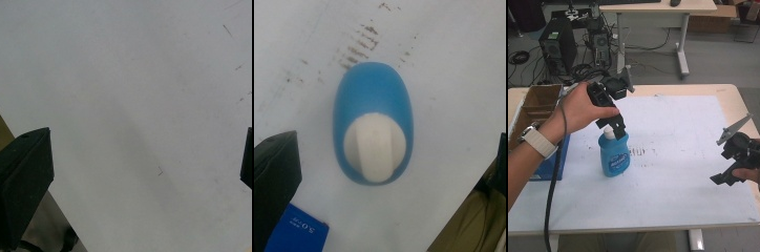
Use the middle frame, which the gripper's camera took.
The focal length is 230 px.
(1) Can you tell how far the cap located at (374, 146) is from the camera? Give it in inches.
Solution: Maybe 4.3 in.
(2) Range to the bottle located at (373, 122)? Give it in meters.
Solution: 0.116 m, roughly.
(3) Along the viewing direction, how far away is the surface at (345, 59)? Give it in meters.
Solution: Estimated at 0.294 m.
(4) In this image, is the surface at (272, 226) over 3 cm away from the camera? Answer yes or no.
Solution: Yes
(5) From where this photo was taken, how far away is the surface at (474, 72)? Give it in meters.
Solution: The camera is 0.306 m from the surface at (474, 72).
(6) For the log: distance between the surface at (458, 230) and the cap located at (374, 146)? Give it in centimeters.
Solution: Approximately 43.7 cm.
